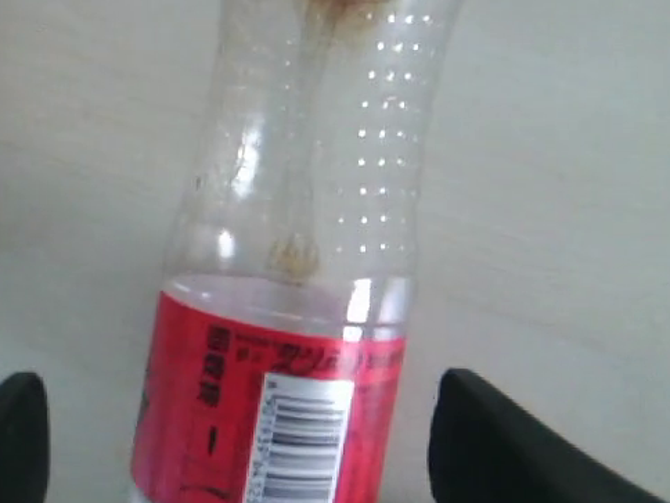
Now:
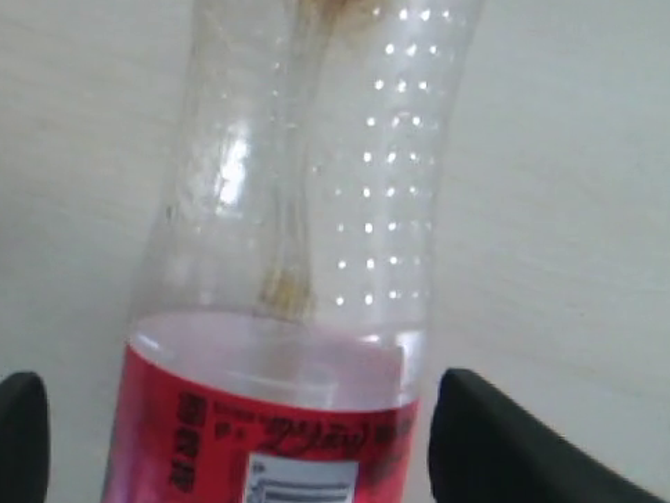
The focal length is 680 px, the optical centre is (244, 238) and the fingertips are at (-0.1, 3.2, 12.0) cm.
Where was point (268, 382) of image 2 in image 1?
[280, 316]
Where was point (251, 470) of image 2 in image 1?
[265, 387]
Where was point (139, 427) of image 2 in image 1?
[172, 355]
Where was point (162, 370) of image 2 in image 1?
[192, 308]
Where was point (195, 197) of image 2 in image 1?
[220, 171]
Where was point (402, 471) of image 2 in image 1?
[391, 397]
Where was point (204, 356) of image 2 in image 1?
[227, 297]
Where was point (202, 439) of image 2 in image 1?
[226, 362]
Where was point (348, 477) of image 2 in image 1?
[345, 395]
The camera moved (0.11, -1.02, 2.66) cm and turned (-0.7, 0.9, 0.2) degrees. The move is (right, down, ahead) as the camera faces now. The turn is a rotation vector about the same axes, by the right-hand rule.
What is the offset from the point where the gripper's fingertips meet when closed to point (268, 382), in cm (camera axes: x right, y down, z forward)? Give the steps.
Match in image 1: (280, 316)
Lens distortion: small
With the camera's turn undone = (280, 316) rotated by (0.7, -0.9, -0.2) degrees = (270, 307)
Disparity in y = 307 − 382 = -75 px
Pixels from centre = 307 − 238 = 69 px
Depth = (focal length × move down − pixels from centre × move ahead) / disparity = (680 × (-1.02) − 69 × 2.66) / (-75) = (-693.6 − 183.54) / (-75) = -877.14 / (-75) = 11.7 cm
Right of the camera = (x − centre x) × depth / focal length = (268 − 244) × 11.7 / 680 = 0.4 cm
Down from the camera = (y − centre y) × depth / focal length = (382 − 238) × 11.7 / 680 = 2.5 cm
From the fingertips = (right, down, depth) − fingertips = (0.4, 2.5, 11.7) − (-0.1, 3.2, 12.0) = (0.5, -0.7, -0.3) cm
If I closed now, would that point be between the fingertips? yes
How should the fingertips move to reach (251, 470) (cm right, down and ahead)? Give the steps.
Match in image 1: (265, 387)
Lens distortion: small
With the camera's turn undone = (265, 387) rotated by (0.7, -0.9, -0.2) degrees = (255, 378)
Disparity in y = 378 − 470 = -92 px
Pixels from centre = 378 − 238 = 140 px
Depth = (focal length × move down − pixels from centre × move ahead) / disparity = (680 × (-1.02) − 140 × 2.66) / (-92) = (-693.6 − 372.4) / (-92) = -1066 / (-92) = 11.6 cm
Right of the camera = (x − centre x) × depth / focal length = (251 − 244) × 11.6 / 680 = 0.1 cm
Down from the camera = (y − centre y) × depth / focal length = (470 − 238) × 11.6 / 680 = 4.0 cm
From the fingertips = (right, down, depth) − fingertips = (0.1, 4.0, 11.6) − (-0.1, 3.2, 12.0) = (0.2, 0.8, -0.4) cm
If I closed now, would that point be between the fingertips? yes
